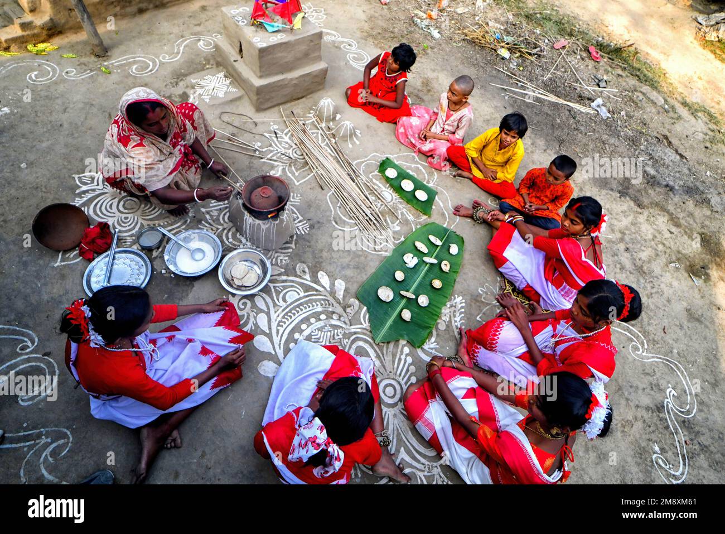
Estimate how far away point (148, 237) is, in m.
3.33
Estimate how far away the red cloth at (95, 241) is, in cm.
319.9
